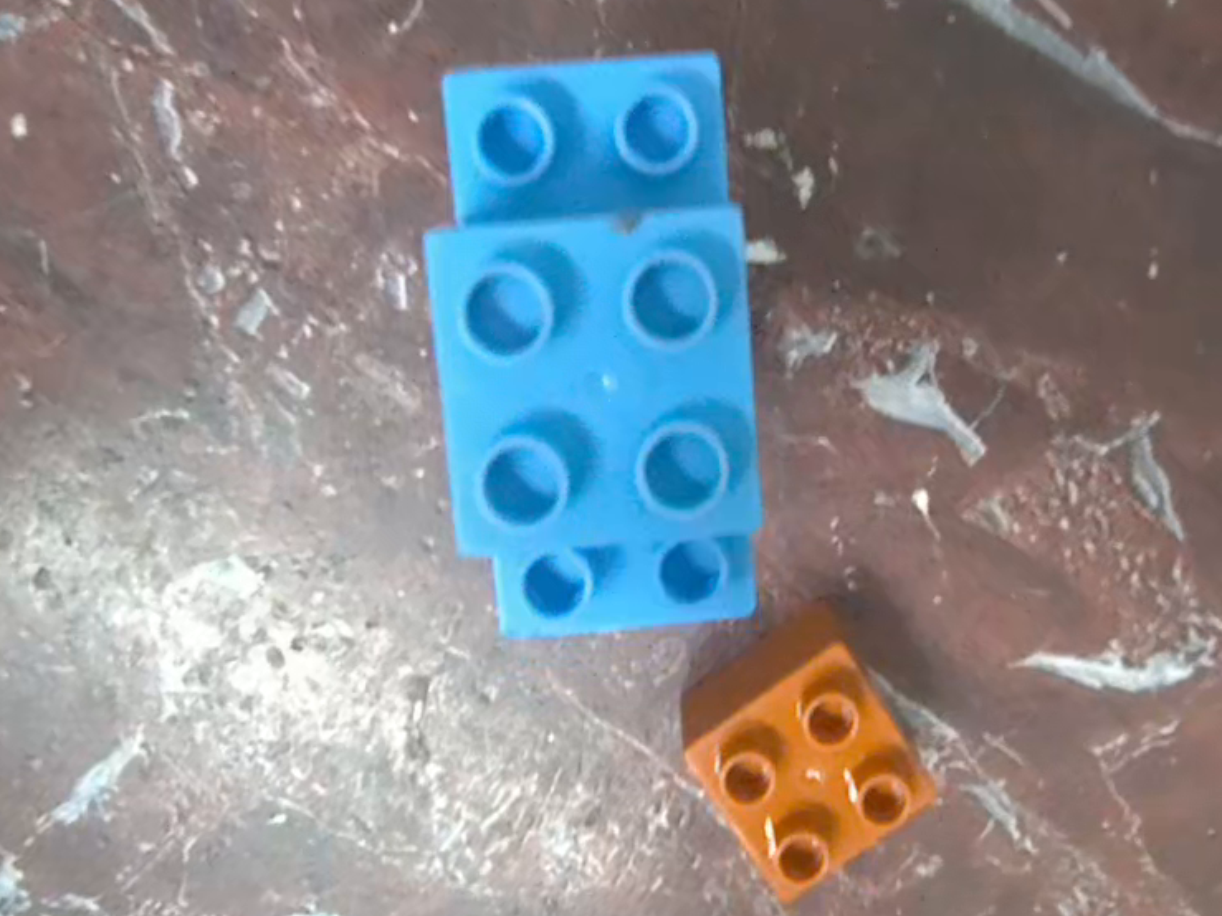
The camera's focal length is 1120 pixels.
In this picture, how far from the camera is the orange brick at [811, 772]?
That's 7.3 in.
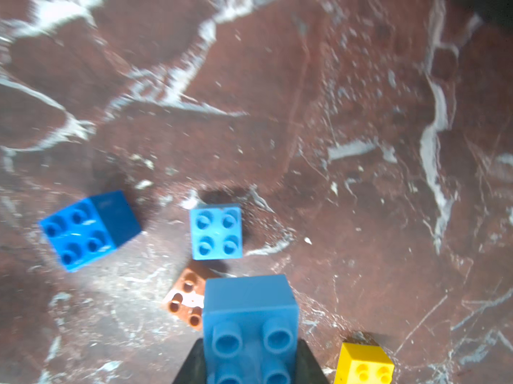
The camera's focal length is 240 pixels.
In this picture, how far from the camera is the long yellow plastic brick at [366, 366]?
That's 7.0 in.
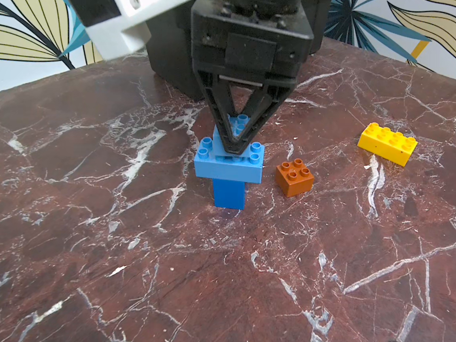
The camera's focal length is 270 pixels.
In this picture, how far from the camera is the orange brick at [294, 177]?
That's 11.3 in.
